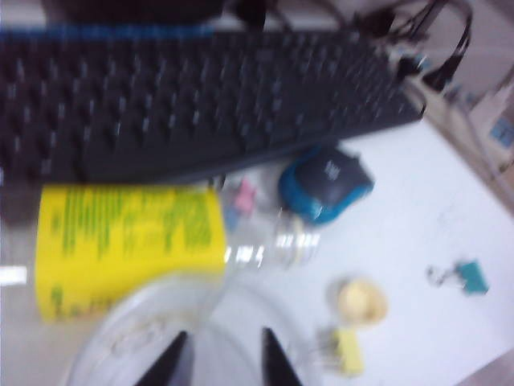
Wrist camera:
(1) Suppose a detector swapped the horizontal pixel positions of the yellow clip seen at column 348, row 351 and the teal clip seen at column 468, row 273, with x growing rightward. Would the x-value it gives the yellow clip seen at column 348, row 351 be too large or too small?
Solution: too large
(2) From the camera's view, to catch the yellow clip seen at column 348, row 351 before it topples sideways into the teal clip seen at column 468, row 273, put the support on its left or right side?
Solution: right
